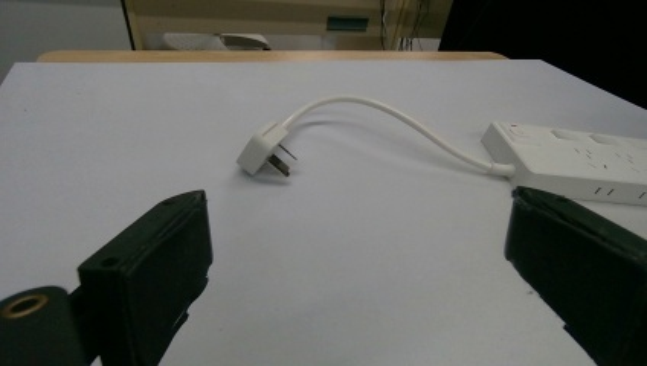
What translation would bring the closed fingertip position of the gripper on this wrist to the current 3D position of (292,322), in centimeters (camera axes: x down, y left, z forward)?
(6.4, 2.6, 5.7)

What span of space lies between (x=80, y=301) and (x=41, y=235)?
175 mm

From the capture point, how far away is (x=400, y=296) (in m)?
0.191

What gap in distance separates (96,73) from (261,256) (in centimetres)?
29.2

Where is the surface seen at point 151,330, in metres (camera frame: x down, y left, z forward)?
(0.029, 0.034, 0.065)

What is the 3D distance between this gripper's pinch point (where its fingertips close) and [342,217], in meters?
0.122

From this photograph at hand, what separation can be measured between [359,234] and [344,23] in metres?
1.498

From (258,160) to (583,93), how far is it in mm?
549

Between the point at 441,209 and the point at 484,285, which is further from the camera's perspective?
the point at 441,209

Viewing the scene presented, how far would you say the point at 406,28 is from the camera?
1.577 metres

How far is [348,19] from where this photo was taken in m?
1.505

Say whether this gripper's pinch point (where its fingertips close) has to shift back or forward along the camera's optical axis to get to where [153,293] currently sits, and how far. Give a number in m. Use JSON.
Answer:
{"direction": "back", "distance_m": 0.048}

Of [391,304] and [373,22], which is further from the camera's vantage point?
[373,22]

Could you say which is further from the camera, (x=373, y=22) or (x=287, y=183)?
(x=373, y=22)

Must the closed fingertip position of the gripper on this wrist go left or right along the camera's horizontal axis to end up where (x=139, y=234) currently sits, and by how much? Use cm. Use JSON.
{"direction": "left", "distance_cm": 4.8}

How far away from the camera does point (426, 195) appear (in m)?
0.266

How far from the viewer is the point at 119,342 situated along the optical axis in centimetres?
6.0

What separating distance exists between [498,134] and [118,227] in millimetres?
327

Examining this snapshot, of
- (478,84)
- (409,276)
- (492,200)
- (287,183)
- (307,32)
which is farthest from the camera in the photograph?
(307,32)

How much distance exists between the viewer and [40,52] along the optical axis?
1095mm

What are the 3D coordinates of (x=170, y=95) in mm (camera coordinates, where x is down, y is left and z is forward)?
(-88, 154, 331)

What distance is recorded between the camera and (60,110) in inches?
11.17

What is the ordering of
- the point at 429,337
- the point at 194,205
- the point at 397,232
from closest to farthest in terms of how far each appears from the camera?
1. the point at 194,205
2. the point at 429,337
3. the point at 397,232

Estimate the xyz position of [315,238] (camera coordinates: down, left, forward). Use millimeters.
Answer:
(36, 6, 216)

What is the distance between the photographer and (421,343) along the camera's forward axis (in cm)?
17.0

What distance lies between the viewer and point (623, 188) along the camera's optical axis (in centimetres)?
28.6

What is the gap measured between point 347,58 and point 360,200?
34.8 centimetres
